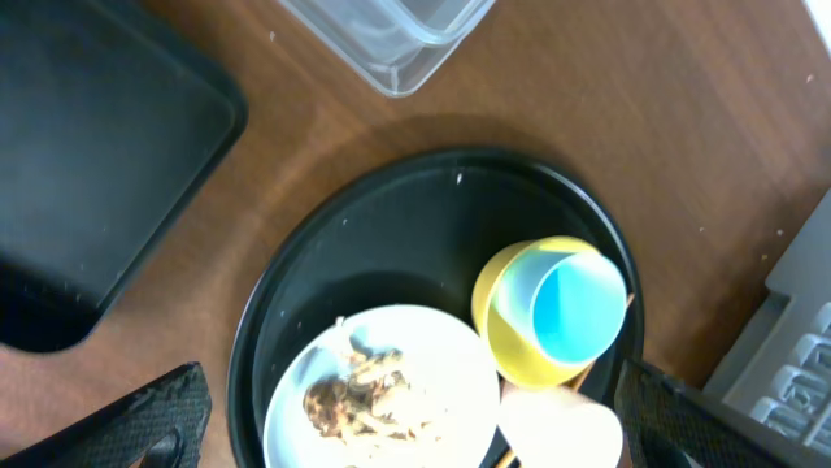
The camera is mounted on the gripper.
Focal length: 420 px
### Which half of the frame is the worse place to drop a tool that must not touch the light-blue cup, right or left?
right

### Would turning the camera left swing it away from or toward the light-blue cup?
away from

